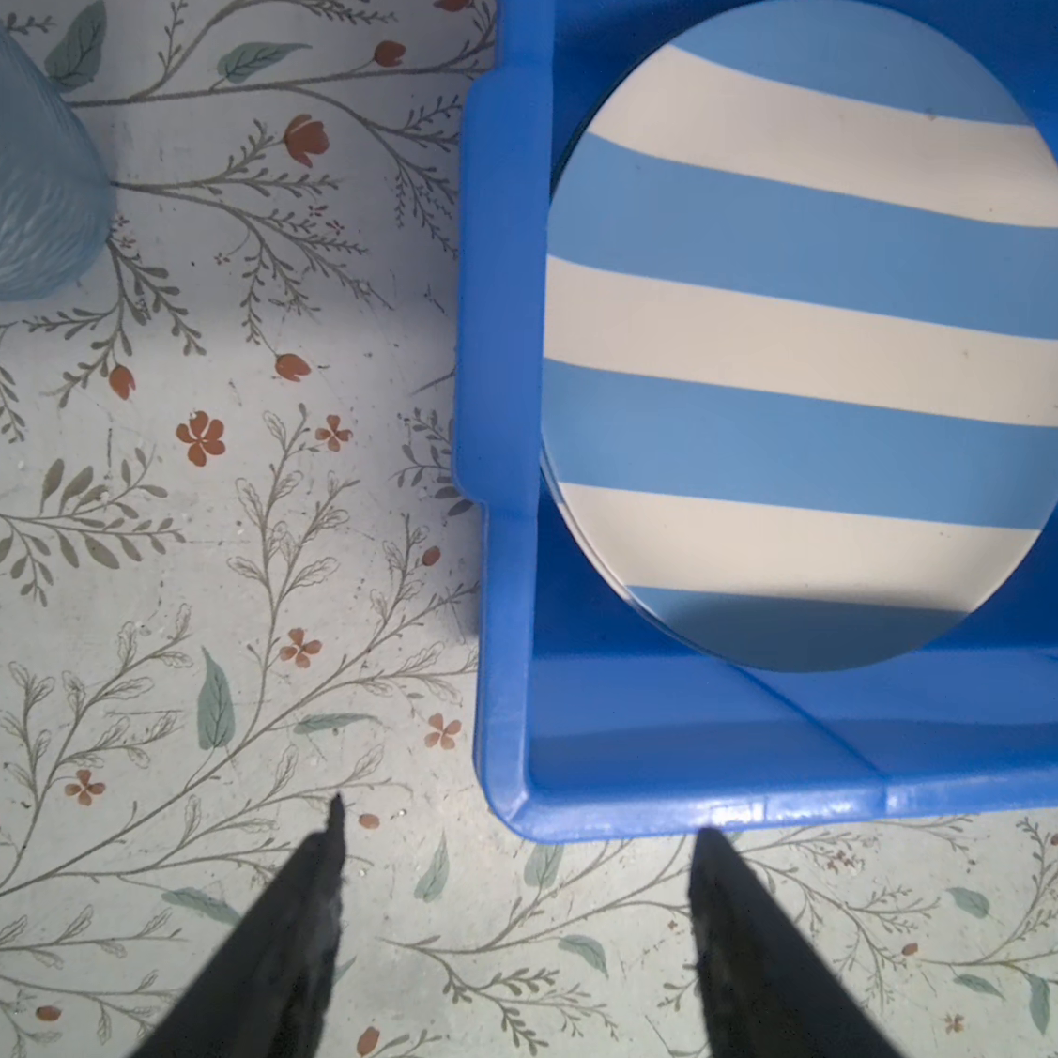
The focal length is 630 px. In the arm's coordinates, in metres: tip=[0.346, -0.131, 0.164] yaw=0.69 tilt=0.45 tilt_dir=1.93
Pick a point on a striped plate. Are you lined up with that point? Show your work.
Striped plate: pixel (823, 327)
Going straight down, the gripper lands at: (465, 724)
Offset right in the image ~ 0.127 m
Offset up in the image ~ 0.102 m
Image right, in the arm's axes = (cos(yaw), sin(yaw)) = (cos(0.69), sin(0.69)) = (0.771, 0.637)
Image up, in the arm's axes = (-sin(yaw), cos(yaw)) = (-0.637, 0.771)
Move = offset right * image right + offset up * image up = 0.127 * (0.771, 0.637) + 0.102 * (-0.637, 0.771) = (0.033, 0.160) m
Goal = tip + move = (0.346, -0.131) + (0.033, 0.160) = (0.379, 0.029) m
Length of the move = sqrt(0.033**2 + 0.160**2) = 0.163 m
Lined up (within 0.02 m)? 0.163 >= 0.02, so no
